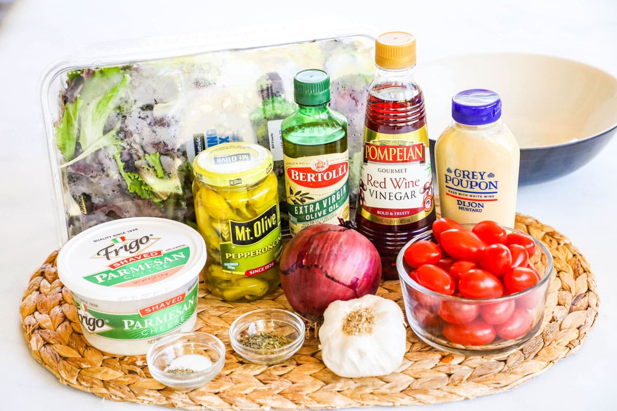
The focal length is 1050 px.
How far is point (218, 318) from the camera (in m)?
0.903
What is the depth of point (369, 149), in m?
0.900
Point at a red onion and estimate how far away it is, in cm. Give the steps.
Pixel: (328, 268)
Edge pixels: (281, 286), (376, 249)
Size in pixels = sqrt((376 - 281)^2 + (286 - 249)^2) = 102 px
True size ≈ 8.4 cm
Depth = focal length * true size / size in pixels = 1050 * 8.4 / 102 = 86.5 cm
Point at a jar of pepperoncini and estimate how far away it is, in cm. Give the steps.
Pixel: (238, 220)
Edge pixels: (231, 144), (246, 300)
Size in pixels = sqrt((246 - 231)^2 + (300 - 144)^2) = 157 px
True size ≈ 13.4 cm
Depth = focal length * true size / size in pixels = 1050 * 13.4 / 157 = 89.6 cm
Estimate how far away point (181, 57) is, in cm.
93.6
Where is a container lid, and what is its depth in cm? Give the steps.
Pixel: (131, 259)
Edge pixels: (58, 268), (204, 249)
Size in pixels = sqrt((204 - 58)^2 + (268 - 249)^2) = 147 px
True size ≈ 12.3 cm
Depth = focal length * true size / size in pixels = 1050 * 12.3 / 147 = 87.9 cm
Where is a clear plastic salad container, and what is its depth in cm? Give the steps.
Pixel: (182, 116)
Edge pixels: (51, 161), (372, 52)
Size in pixels = sqrt((372 - 51)^2 + (161 - 52)^2) = 339 px
True size ≈ 30.6 cm
Depth = focal length * true size / size in pixels = 1050 * 30.6 / 339 = 94.8 cm
